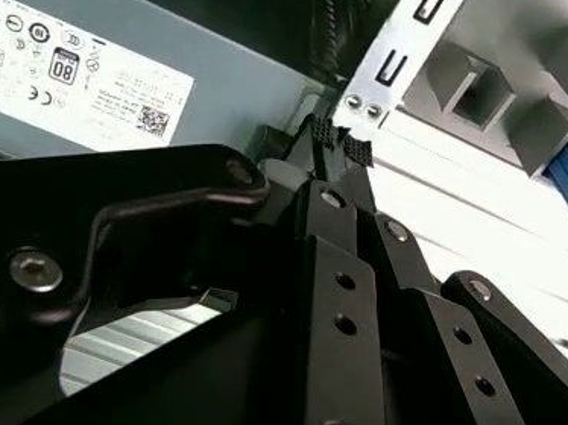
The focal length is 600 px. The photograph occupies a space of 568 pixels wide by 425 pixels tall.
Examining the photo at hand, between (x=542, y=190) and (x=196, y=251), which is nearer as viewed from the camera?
(x=196, y=251)

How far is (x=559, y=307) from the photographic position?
466 mm

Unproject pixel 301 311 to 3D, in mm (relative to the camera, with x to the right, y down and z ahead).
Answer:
(2, 14, 83)

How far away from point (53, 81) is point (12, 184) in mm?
138

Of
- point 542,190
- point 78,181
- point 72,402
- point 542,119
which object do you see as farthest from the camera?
point 542,190

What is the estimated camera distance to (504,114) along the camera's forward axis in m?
0.37

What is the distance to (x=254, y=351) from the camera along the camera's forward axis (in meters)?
0.08

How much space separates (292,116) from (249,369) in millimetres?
141

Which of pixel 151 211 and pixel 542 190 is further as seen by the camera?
pixel 542 190

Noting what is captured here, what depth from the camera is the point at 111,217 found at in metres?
0.09

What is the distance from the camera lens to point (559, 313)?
18.51 inches

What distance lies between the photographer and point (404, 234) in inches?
5.04

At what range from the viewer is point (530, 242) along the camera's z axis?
1.418ft

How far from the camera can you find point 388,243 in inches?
4.73

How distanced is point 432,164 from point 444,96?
0.07 metres

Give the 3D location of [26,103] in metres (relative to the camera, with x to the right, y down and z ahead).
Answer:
(-0.091, -0.039, 0.213)

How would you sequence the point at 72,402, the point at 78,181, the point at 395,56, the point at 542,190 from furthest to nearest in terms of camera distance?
the point at 542,190 > the point at 395,56 > the point at 78,181 > the point at 72,402

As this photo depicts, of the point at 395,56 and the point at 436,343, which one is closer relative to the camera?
the point at 436,343

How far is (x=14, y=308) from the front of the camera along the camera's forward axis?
66mm

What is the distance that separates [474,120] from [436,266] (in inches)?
5.81

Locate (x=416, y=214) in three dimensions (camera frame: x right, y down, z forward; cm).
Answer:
(9.4, 0.1, 42.3)

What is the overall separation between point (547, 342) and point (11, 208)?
3.68 inches

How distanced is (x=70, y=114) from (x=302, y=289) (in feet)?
0.51
